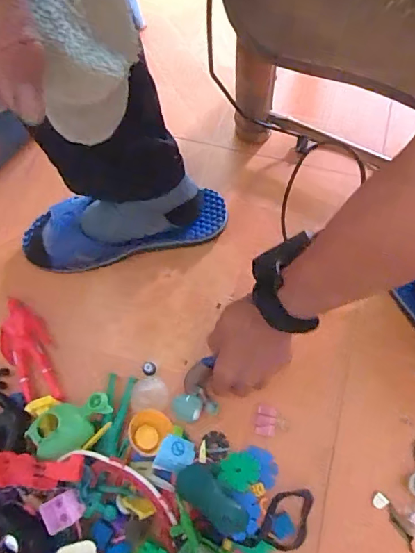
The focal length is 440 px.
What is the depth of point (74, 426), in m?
0.46
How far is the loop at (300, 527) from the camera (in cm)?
46.6
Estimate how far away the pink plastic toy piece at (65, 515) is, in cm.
44.9
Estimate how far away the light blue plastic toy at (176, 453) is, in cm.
48.5
